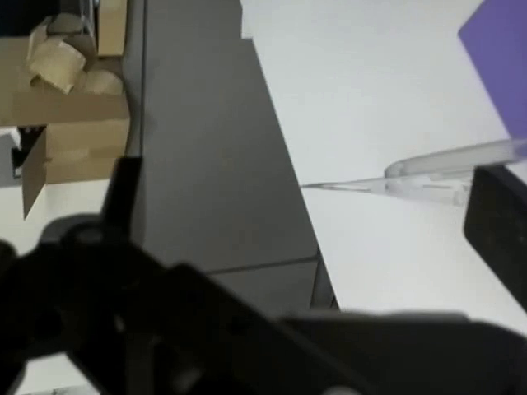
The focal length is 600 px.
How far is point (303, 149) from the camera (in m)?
0.727
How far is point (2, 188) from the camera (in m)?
1.677
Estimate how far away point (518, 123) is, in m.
0.412
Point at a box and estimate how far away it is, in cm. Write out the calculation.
Position in the image: (77, 150)
Edges: (33, 32), (86, 179)
Apparent span = √((86 − 33)² + (179 − 32)²) = 156 px
Actual span ≈ 40.8 cm
Distance from the camera = focal length × actual span / apparent span = 600 × 40.8 / 156 = 156.9 cm
